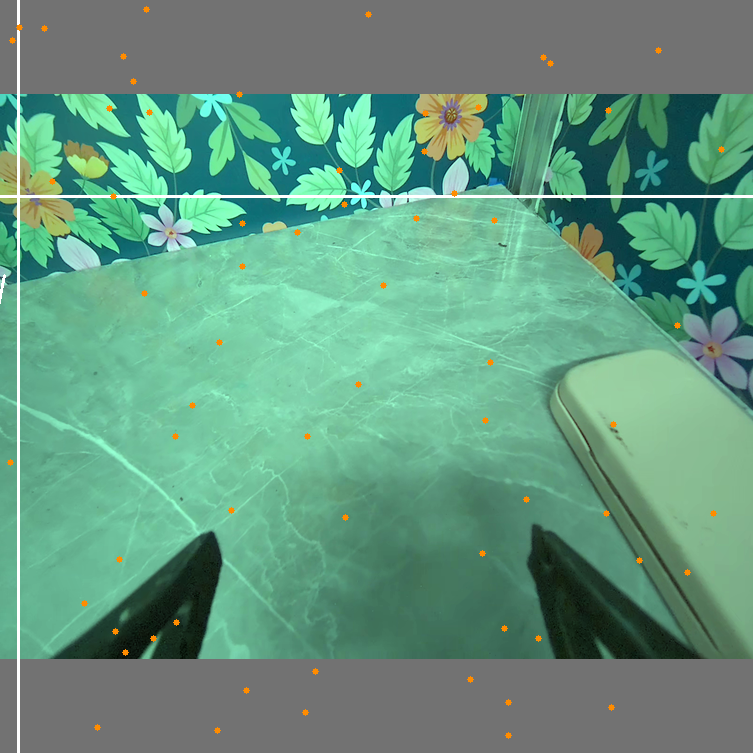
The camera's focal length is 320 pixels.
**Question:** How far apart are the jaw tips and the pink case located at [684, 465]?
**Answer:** Around 14.7 centimeters.

